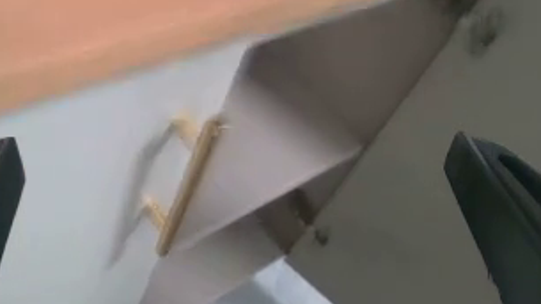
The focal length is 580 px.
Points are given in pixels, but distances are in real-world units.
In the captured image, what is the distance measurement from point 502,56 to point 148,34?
1.675 ft

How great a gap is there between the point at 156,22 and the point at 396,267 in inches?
28.13

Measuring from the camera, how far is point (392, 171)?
81.3cm

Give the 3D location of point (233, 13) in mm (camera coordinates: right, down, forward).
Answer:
(-18, -64, 274)

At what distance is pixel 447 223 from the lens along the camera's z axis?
79.8 centimetres

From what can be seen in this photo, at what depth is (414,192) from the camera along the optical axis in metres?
0.809

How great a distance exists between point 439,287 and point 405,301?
0.069 metres

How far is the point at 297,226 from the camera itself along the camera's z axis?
0.962 m

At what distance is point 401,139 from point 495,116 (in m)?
0.127

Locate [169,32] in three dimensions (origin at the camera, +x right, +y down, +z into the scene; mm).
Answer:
(-44, -52, 250)

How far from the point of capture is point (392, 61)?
751 mm

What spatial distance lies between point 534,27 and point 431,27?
0.367 feet

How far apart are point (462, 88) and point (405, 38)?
0.090m

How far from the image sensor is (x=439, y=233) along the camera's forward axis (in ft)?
2.673

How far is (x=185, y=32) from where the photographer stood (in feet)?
0.845

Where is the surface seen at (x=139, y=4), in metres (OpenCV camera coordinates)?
(-0.057, -0.063, 0.248)

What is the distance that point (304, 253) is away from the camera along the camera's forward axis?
3.204ft

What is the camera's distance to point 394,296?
91.0cm
